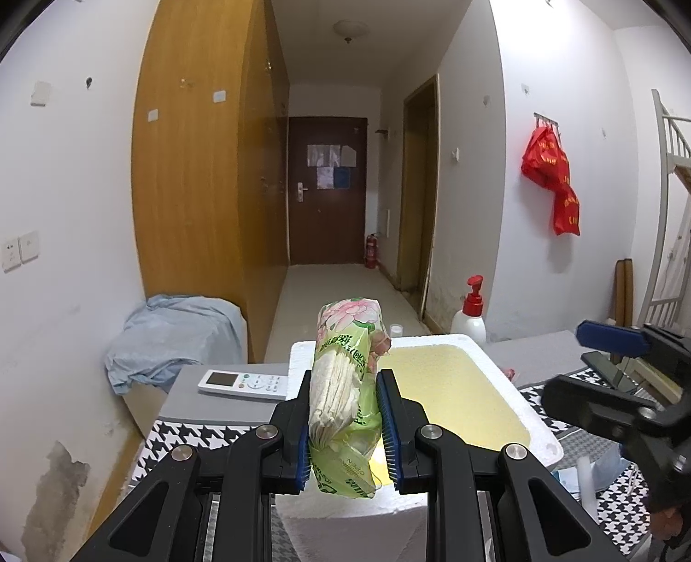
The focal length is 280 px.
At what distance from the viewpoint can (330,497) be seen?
0.110 metres

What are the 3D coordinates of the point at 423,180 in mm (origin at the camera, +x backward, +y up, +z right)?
(-2591, 999, 758)

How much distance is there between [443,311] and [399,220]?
1268mm

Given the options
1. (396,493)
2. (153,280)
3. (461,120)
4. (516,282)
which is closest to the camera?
(396,493)

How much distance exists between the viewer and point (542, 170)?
1082 mm

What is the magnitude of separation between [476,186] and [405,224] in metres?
1.321

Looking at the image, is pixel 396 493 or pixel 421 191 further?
pixel 421 191

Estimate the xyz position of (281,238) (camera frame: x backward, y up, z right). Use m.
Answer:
(-3.046, 0.471, -0.699)

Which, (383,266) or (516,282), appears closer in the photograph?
(516,282)

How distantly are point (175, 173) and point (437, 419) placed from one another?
1402 millimetres

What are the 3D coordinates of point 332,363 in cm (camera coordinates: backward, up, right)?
(-9.1, -2.7, -0.4)

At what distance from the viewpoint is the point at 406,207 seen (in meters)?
2.722

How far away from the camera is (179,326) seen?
3.497 feet

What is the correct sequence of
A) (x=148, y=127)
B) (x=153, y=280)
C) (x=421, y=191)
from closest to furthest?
(x=148, y=127) < (x=153, y=280) < (x=421, y=191)

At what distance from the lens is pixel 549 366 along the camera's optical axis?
1.487 feet

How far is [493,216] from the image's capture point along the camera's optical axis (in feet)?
4.350

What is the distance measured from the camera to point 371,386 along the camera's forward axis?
0.333ft

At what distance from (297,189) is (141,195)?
103.78 inches

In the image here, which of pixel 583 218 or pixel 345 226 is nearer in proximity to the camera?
pixel 583 218

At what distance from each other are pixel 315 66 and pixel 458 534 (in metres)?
3.683

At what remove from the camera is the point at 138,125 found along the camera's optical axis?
0.976 meters

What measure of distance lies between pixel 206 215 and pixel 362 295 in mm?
1929

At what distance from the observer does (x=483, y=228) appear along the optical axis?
1423 mm
